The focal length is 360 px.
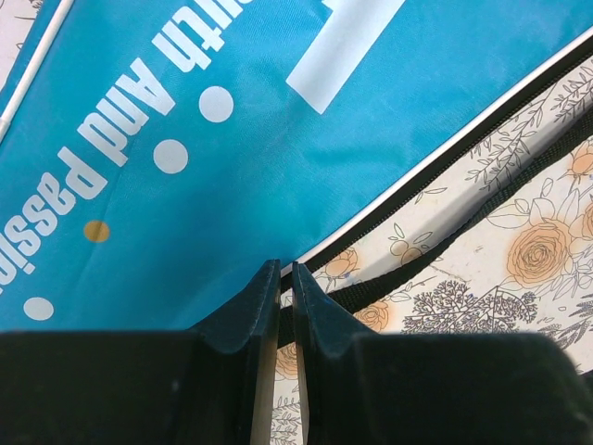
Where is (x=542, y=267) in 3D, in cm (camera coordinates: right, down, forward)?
(14.7, 2.4, 20.9)

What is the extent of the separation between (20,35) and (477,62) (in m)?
0.181

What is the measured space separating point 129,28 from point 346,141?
0.309 ft

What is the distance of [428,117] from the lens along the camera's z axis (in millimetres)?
150

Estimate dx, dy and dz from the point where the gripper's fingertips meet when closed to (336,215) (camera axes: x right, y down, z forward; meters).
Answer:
(0.022, -0.023, 0.011)

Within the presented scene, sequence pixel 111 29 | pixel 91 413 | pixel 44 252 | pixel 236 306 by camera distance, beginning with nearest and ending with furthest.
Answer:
1. pixel 91 413
2. pixel 236 306
3. pixel 111 29
4. pixel 44 252

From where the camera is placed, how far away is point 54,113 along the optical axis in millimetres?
145

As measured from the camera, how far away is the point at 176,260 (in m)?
0.163

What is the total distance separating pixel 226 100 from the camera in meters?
0.142

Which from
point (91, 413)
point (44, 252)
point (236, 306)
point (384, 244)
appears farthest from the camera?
point (384, 244)

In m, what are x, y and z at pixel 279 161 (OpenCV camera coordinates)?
(-0.004, -0.026, 0.150)

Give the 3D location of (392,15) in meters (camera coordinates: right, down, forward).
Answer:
(0.040, -0.081, 0.138)

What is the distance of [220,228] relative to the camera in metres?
0.158

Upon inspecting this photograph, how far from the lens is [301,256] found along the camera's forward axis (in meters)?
0.165

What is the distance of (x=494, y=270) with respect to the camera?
0.205 metres

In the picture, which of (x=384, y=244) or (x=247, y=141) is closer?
(x=247, y=141)

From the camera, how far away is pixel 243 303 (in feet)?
0.324

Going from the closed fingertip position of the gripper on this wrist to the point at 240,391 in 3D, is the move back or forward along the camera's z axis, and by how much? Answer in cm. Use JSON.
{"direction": "back", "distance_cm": 9.1}

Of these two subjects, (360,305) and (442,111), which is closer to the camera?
(442,111)

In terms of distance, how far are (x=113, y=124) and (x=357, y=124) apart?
98 millimetres

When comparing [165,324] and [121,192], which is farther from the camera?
[165,324]

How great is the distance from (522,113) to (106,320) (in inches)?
8.88

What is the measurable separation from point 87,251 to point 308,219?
10.0 cm

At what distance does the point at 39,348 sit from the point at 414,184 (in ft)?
0.512

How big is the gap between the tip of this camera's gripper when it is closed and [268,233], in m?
0.020

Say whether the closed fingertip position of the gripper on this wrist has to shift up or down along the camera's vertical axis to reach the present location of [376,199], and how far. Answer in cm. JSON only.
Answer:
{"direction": "up", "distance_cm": 3.0}

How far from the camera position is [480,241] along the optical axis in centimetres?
19.8
